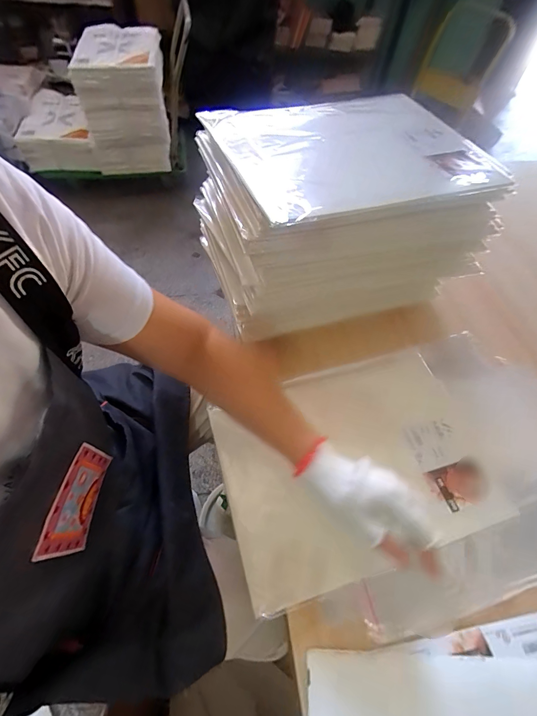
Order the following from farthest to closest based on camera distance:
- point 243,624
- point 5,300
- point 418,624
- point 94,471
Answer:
point 243,624 → point 418,624 → point 94,471 → point 5,300

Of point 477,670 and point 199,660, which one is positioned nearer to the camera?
point 477,670

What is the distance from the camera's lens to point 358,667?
345 millimetres

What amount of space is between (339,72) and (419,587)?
2.475 metres

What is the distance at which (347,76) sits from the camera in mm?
1975

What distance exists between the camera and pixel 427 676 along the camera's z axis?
34.0 cm

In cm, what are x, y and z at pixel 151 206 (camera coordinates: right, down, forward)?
(-71.4, -92.5, 199.7)

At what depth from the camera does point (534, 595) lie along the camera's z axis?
38.8 cm

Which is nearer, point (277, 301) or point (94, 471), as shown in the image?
point (94, 471)

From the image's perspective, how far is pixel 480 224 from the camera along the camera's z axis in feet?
1.483

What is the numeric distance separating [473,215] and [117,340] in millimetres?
477

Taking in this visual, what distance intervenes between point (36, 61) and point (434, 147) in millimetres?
2161

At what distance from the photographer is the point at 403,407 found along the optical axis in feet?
1.655

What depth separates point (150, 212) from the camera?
2.002 metres

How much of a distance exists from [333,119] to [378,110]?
0.236 feet

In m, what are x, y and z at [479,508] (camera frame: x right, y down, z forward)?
(0.283, 0.202, 0.438)

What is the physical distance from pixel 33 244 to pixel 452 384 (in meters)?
0.574

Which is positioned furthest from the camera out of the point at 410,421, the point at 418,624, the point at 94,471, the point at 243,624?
the point at 410,421

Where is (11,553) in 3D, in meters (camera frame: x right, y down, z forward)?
(-0.160, 0.122, 0.202)

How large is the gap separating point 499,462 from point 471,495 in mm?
73

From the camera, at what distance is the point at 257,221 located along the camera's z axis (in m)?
0.367

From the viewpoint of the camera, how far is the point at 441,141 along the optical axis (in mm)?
470
